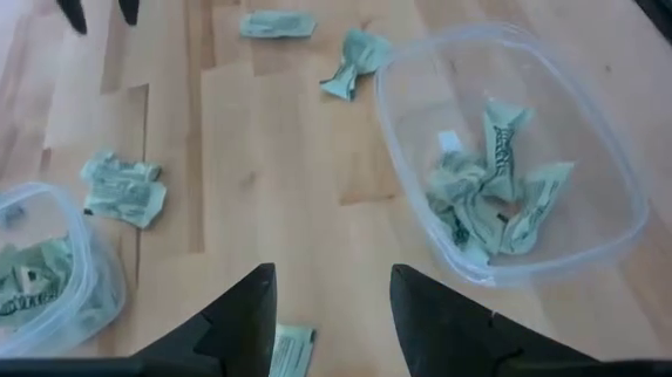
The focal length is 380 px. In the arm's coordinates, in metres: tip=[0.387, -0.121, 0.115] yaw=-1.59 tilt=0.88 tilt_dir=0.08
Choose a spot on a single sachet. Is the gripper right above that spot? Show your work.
Single sachet: pixel (287, 360)
Going straight down, the gripper lands at: (344, 349)
Error right in the picture ≈ -0.029 m
Error up in the picture ≈ -0.005 m
Picture right, in the arm's axes = (cos(yaw), sin(yaw)) = (cos(-1.59), sin(-1.59)) = (-0.019, -1.000)
Picture up, in the arm's axes = (-sin(yaw), cos(yaw)) = (1.000, -0.019)
Move = error right · picture right + error up · picture up = -0.029 · (-0.019, -1.000) + (-0.005) · (1.000, -0.019) = (-0.004, 0.029) m
Goal = tip + move = (0.387, -0.121) + (-0.004, 0.029) = (0.383, -0.092) m
Length of the move = √((-0.004)² + 0.029²) = 0.029 m
Lined up (within 0.02 m)? 0.029 ≥ 0.02, so no
